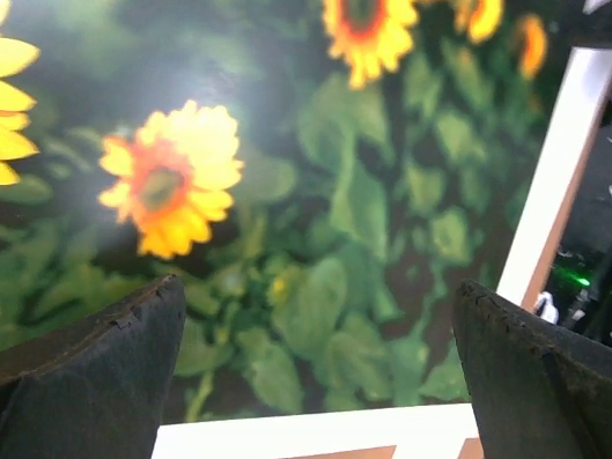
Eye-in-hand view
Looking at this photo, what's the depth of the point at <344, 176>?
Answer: About 0.178 m from the camera.
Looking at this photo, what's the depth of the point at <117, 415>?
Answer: About 0.105 m from the camera.
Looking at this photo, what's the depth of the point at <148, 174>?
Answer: About 0.141 m from the camera.
